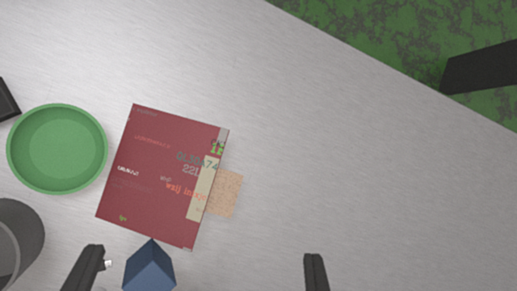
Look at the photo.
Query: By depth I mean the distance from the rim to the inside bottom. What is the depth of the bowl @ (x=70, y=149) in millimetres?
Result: 21
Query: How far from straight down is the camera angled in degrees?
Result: 17
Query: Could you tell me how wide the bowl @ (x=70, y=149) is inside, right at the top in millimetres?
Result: 88
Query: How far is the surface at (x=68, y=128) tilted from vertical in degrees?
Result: 90
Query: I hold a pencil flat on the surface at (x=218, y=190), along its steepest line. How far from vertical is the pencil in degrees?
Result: 90
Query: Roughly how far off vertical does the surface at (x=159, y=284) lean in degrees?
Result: 90
